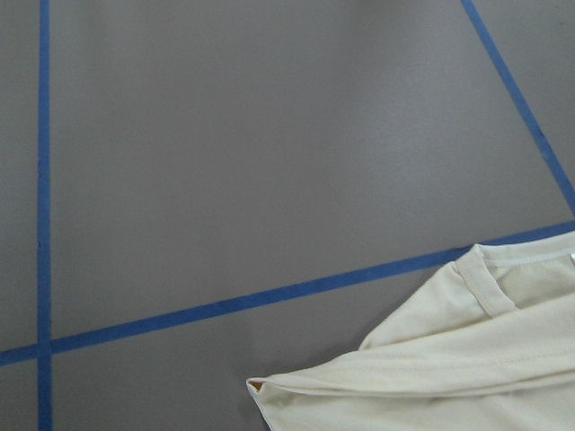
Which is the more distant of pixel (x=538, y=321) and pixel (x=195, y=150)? Pixel (x=195, y=150)
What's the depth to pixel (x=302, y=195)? 32.6 centimetres
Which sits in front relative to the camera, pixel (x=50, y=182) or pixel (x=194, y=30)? Pixel (x=50, y=182)
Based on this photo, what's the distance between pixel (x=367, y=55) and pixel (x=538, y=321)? 25.4 centimetres
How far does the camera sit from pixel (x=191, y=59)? 37.9 centimetres
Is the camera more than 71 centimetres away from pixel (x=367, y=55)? No
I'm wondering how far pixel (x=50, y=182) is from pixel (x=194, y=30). 18.8 centimetres
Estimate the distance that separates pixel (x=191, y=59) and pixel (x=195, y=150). 9.5 centimetres
